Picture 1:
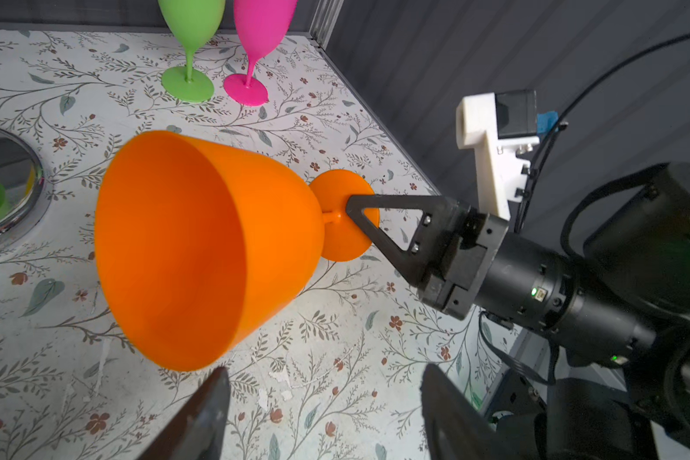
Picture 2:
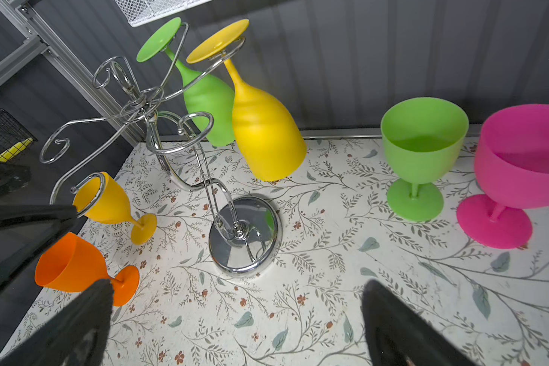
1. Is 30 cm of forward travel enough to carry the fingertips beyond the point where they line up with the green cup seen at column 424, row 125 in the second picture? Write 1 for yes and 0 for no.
1
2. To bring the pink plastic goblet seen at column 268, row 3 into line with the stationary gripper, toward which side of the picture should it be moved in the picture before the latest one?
Right.
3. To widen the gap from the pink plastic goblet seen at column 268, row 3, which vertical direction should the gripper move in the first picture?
Down.
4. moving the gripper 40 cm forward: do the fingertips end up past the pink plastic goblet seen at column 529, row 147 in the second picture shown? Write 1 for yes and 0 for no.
1
